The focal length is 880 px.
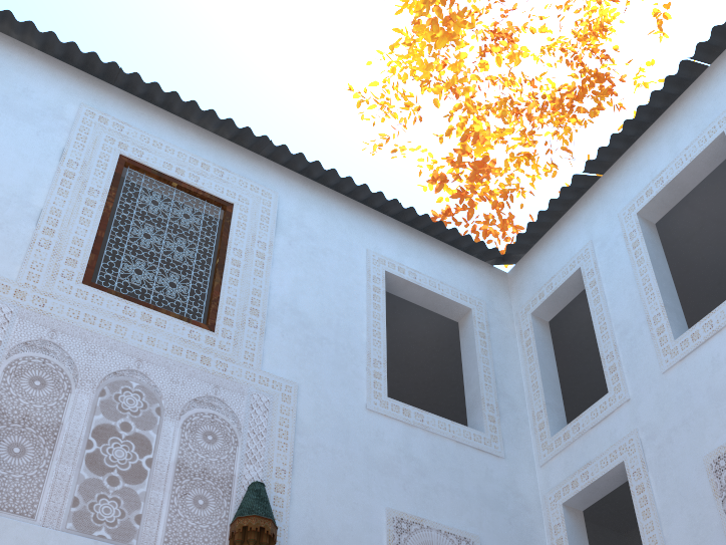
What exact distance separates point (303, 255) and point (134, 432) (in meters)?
1.67

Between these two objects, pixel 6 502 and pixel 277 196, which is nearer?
pixel 6 502

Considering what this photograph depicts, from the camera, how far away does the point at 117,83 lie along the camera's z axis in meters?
5.16

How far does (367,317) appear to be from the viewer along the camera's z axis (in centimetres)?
498

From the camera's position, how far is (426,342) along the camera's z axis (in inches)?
259

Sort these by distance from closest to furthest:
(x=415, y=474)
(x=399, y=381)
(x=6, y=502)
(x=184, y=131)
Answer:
(x=6, y=502), (x=415, y=474), (x=184, y=131), (x=399, y=381)

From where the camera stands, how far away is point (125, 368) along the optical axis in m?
3.89

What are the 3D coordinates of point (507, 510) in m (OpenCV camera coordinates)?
(0.78, 1.27, 4.57)

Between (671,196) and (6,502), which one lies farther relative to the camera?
(671,196)

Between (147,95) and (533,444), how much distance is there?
300 cm

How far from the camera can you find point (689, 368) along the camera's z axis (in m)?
4.16

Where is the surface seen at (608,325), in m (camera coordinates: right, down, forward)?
(1.37, 0.29, 4.85)

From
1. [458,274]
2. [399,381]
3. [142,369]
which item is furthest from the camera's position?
[399,381]

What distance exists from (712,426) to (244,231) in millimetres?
2623

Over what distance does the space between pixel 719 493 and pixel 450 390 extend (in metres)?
3.41

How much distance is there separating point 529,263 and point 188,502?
10.2ft

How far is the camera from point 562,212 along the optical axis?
19.2ft

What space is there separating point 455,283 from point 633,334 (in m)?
1.36

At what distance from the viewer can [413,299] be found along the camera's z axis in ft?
18.1

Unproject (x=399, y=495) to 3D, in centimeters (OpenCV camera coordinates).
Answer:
(18, 110, 424)

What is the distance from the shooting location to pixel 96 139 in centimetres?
476

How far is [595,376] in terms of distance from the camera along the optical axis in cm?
686

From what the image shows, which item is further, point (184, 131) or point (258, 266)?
point (184, 131)
